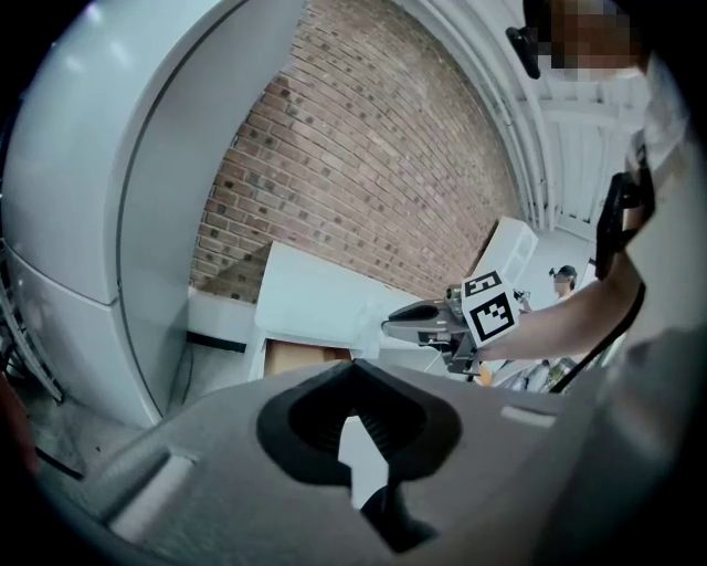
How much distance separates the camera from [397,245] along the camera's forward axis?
107.3 cm

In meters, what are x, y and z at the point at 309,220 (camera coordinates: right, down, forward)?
(-0.217, -0.297, 0.789)

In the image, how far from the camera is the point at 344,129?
0.638m

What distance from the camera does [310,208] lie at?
2.508ft

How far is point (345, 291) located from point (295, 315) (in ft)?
1.071

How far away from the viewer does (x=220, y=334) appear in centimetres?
80.4

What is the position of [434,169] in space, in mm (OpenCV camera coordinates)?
(530, -724, 914)

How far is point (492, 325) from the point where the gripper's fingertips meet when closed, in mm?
171

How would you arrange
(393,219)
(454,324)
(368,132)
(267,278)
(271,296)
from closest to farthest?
(454,324) → (271,296) → (267,278) → (368,132) → (393,219)

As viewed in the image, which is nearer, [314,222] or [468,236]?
[314,222]

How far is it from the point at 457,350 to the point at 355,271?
2.846ft

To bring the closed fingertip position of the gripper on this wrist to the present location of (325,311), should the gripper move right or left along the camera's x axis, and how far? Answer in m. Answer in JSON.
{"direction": "left", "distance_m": 0.084}

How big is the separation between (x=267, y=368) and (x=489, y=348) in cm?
53.7

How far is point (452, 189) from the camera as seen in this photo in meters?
1.040

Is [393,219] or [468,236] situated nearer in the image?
[393,219]

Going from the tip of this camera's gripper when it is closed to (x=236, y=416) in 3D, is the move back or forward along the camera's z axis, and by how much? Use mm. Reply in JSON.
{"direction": "back", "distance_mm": 65}

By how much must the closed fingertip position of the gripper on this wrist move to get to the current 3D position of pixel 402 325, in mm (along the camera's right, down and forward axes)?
(66, 15, 134)

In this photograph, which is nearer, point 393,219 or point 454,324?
point 454,324

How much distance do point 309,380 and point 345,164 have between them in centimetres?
89.6

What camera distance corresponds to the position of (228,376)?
724 millimetres

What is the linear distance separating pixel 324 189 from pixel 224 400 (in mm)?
855

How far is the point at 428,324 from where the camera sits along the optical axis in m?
0.225

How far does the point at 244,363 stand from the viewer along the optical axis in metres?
0.854

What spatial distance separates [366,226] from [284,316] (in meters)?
0.742

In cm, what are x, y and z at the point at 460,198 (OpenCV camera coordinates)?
(83.6, -64.4, 110.8)

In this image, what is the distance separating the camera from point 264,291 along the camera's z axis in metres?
0.362

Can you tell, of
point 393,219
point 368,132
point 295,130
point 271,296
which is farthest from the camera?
point 393,219
